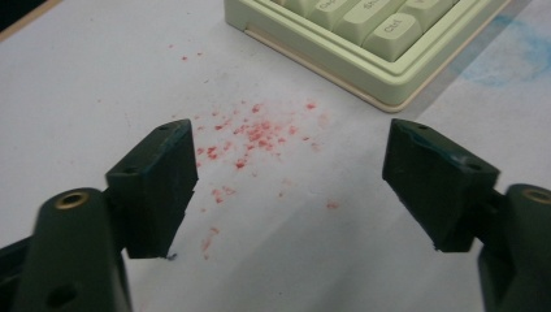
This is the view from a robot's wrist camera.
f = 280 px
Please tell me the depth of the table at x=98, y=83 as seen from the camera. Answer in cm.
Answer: About 22 cm
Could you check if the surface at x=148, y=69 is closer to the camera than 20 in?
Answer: Yes
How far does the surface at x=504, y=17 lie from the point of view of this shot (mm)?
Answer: About 150 mm
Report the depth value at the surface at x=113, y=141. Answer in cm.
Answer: About 18 cm
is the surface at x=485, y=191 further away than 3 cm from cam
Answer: Yes
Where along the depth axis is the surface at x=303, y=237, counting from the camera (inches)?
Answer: About 5 in
